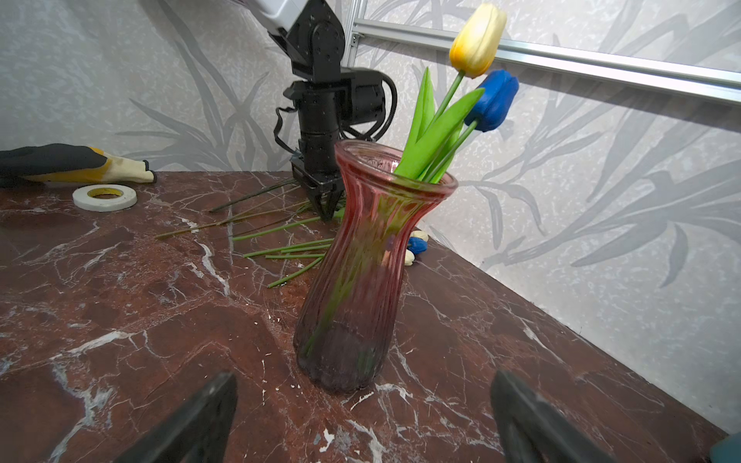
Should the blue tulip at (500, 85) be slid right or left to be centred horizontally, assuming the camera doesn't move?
left
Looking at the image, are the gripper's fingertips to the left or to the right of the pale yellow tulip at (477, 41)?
left
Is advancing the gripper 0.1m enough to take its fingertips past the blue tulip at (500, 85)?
no
